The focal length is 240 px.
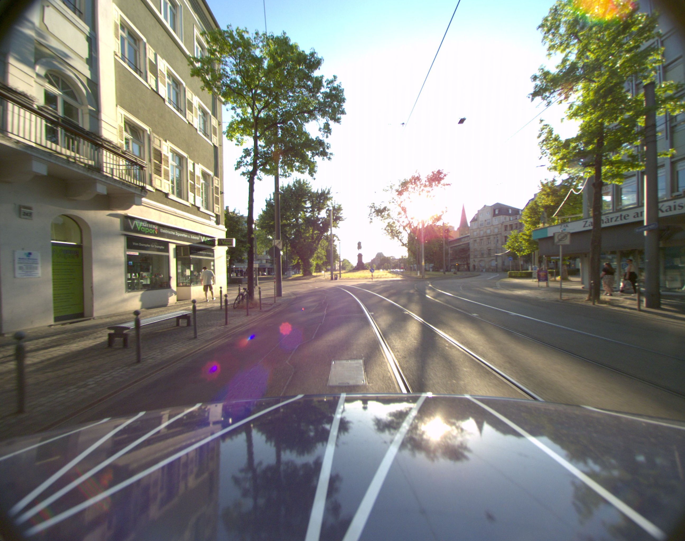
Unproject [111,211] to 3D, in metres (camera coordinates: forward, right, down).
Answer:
(8.40, -8.10, -2.14)

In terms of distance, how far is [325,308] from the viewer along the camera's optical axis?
11.0 meters

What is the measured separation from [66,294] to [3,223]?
8.04 ft

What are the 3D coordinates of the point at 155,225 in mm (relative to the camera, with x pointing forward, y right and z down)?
(10300, -8060, -2036)

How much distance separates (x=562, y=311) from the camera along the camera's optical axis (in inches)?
414

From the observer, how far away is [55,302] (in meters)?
7.13

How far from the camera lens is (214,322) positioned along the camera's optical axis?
8.26 meters

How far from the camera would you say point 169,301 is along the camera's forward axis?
11.2 m

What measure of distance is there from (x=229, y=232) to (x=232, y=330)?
36.7m

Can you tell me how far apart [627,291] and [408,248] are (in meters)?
45.2

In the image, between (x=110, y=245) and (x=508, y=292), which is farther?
(x=508, y=292)

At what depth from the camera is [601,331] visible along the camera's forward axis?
6911mm

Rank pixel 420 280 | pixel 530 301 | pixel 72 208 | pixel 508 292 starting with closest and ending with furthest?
1. pixel 72 208
2. pixel 530 301
3. pixel 508 292
4. pixel 420 280

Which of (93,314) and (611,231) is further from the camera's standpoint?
(611,231)

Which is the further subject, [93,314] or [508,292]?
[508,292]

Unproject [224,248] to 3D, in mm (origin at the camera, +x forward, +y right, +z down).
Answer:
(16101, -8012, -1627)

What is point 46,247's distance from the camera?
6737mm

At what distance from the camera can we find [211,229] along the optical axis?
48.0 feet

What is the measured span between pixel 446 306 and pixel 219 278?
13605 mm

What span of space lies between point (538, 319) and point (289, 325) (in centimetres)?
879

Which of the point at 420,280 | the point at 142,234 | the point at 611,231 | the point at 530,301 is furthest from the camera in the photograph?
the point at 420,280

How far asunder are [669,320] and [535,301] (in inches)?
204

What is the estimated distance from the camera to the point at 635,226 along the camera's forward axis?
33.7 feet
